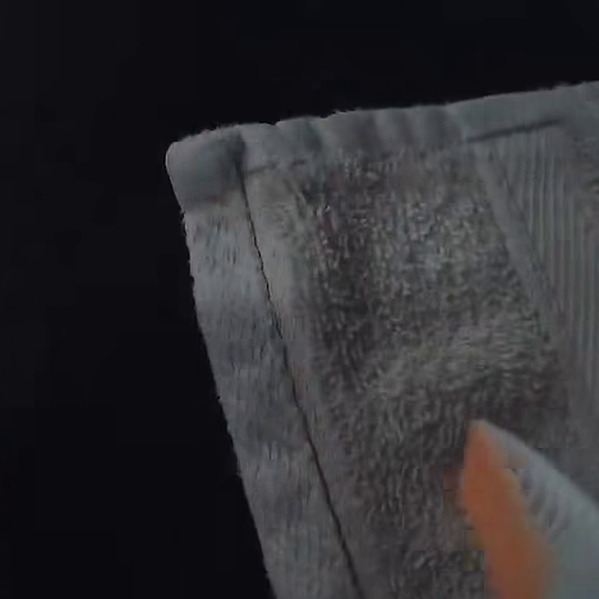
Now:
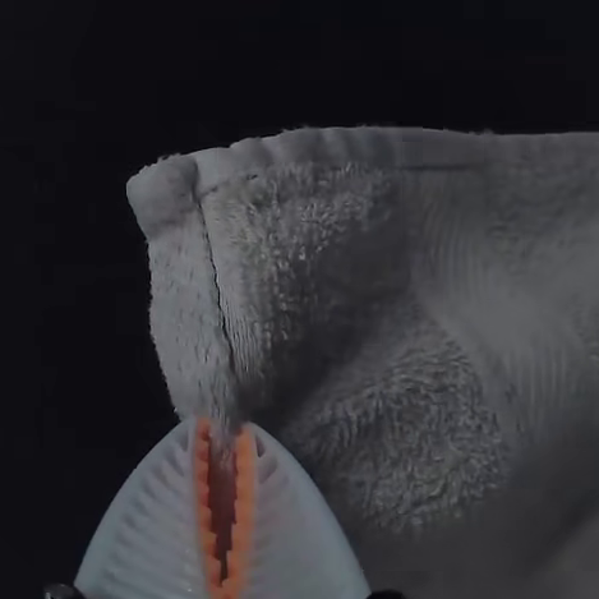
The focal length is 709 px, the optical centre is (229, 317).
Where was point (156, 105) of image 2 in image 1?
[302, 41]
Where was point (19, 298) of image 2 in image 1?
[90, 318]
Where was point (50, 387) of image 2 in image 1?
[132, 461]
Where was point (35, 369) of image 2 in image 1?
[109, 432]
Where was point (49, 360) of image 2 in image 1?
[132, 419]
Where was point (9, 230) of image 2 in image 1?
[79, 211]
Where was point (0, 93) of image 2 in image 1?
[75, 17]
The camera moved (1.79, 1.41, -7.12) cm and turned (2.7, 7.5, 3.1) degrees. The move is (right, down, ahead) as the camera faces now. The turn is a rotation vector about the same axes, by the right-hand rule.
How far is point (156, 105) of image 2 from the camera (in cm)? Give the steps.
Match in image 1: (302, 41)
Lens distortion: too large to triangulate
Estimated depth ≈ 22.8 cm
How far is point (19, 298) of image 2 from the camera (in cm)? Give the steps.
Match in image 1: (90, 318)
Lens distortion: too large to triangulate
Estimated depth ≈ 20.1 cm
